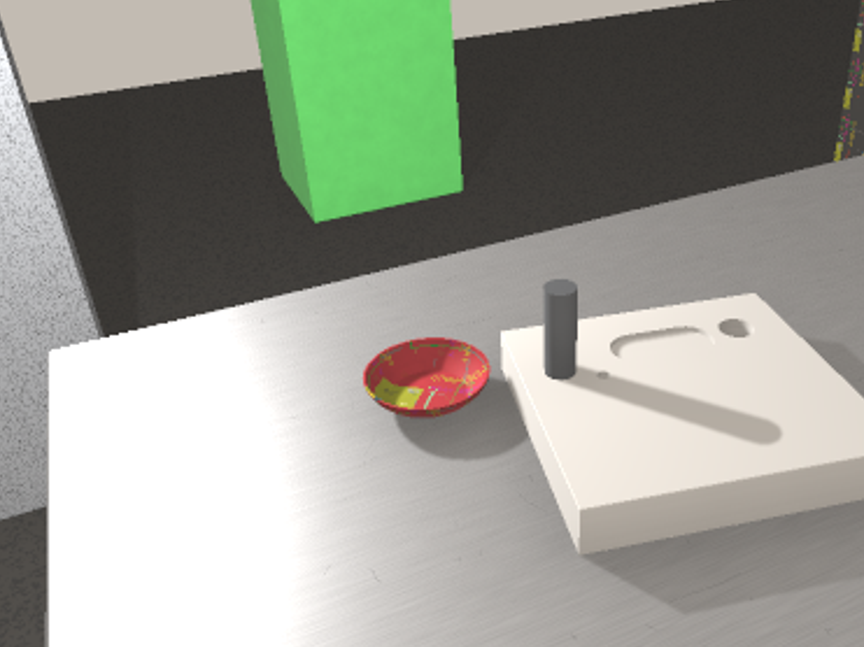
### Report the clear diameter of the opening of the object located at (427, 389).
about 8.7 centimetres

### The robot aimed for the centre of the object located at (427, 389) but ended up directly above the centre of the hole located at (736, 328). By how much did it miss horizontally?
about 22.4 centimetres

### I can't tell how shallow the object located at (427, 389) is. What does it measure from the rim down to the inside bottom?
about 1.9 centimetres

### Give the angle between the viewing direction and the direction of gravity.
about 59 deg

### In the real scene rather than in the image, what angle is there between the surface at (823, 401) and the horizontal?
about 0 deg

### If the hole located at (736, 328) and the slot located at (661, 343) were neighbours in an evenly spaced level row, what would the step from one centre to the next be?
about 5.8 centimetres

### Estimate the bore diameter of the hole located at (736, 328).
about 2.5 centimetres

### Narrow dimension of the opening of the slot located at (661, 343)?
about 3.5 centimetres

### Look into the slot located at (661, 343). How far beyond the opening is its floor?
about 0.4 centimetres

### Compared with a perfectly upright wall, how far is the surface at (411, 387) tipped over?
about 88 deg

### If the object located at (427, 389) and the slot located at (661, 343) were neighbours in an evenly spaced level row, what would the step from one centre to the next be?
about 16.6 centimetres

